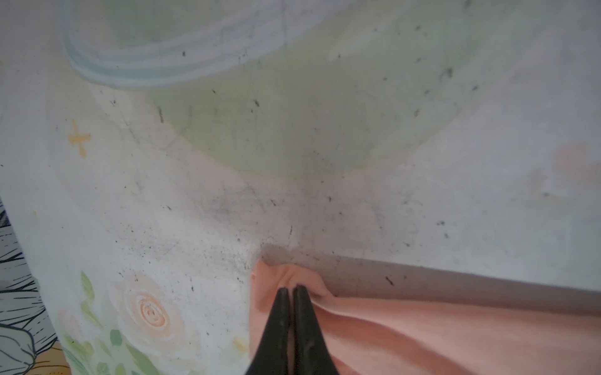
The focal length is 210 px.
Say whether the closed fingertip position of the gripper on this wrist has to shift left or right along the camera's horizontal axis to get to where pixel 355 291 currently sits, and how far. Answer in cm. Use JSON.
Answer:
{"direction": "right", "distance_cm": 3.1}

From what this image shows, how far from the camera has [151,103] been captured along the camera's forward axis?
11.6 centimetres

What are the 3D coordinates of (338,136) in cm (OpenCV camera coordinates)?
(1.9, -1.7, 8.8)

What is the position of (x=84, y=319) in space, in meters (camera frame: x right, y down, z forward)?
(-0.209, 0.131, 0.212)

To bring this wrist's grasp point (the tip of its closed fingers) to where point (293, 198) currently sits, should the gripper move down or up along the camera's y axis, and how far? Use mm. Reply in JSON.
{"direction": "up", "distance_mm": 43}

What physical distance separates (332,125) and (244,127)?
0.042m

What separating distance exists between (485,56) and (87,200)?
0.788ft

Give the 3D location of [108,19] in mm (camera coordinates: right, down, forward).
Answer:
(-97, -80, 111)

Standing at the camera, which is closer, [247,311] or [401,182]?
[401,182]

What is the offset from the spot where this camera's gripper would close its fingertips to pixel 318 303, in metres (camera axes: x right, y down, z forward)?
(0.013, 0.005, 0.009)

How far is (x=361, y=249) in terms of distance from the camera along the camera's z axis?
0.318 feet

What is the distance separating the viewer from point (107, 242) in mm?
164

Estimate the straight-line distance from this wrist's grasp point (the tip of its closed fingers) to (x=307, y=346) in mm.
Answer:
32

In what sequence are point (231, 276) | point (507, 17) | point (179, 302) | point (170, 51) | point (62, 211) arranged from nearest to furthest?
point (507, 17) → point (170, 51) → point (231, 276) → point (179, 302) → point (62, 211)

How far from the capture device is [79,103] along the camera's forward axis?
0.135 m

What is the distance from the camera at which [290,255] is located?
0.111 metres

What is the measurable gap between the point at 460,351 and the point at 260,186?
107mm

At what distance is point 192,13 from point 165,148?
0.066m

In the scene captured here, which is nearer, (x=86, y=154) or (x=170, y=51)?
(x=170, y=51)

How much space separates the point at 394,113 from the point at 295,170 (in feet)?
0.150

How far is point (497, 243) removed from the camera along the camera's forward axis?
0.078m

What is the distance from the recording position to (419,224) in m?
0.086

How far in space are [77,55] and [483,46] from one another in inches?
7.85

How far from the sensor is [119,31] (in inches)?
4.36

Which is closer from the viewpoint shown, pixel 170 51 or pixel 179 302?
pixel 170 51

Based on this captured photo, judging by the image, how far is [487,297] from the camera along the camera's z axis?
8.4cm

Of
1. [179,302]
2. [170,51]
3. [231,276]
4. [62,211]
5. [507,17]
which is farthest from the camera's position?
[62,211]
